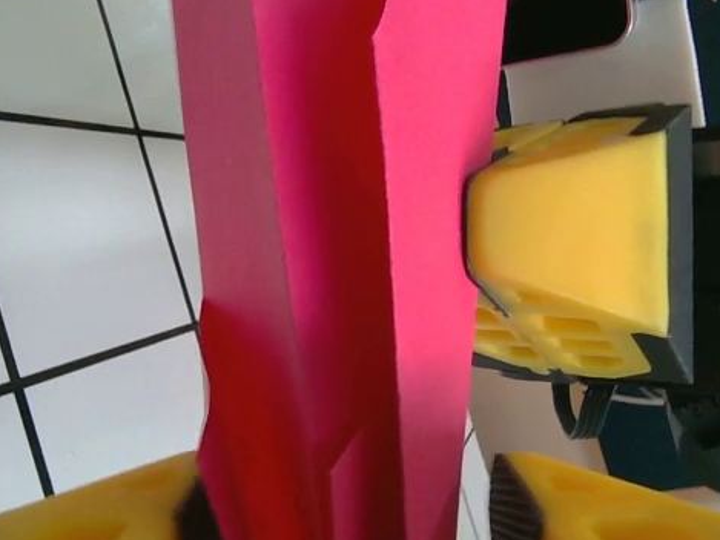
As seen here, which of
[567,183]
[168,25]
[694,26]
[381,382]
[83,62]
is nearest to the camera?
[381,382]

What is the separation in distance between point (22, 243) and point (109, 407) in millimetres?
72

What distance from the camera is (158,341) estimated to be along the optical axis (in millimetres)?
273

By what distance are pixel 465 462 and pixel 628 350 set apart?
0.530m

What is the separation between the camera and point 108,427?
0.774ft

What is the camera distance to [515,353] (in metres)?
0.134

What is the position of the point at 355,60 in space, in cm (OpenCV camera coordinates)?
(0.0, -2.2, 6.2)

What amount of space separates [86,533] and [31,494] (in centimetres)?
15.6

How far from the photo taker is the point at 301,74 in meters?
0.061

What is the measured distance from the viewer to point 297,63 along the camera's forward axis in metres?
0.061

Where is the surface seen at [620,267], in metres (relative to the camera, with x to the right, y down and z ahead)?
(0.041, 0.000, 0.096)

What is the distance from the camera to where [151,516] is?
7.1 cm

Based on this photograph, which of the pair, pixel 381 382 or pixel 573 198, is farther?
pixel 573 198

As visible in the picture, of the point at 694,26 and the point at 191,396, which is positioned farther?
the point at 694,26

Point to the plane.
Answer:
(324, 270)

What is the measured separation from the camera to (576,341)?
11.5cm

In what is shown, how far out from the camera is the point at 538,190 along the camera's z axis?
91 mm

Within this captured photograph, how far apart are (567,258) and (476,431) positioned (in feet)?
2.030
